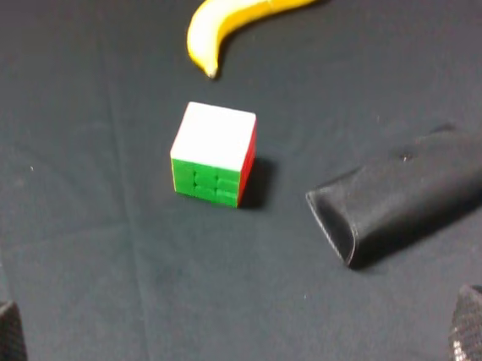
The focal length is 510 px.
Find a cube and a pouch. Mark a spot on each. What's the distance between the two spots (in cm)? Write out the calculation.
Cube: at (213, 154), depth ≈ 39.0 cm
Pouch: at (402, 194), depth ≈ 39.4 cm
Gap in the image plane ≈ 14.7 cm
Depth gap = 39.4 − 39.0 = 0.4 cm
Total distance = √(gap in the image plane² + depth gap²) = √(14.7² + 0.4²) = 14.7 cm
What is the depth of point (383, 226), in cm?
38.7
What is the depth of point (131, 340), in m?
0.372
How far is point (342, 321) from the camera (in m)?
0.378
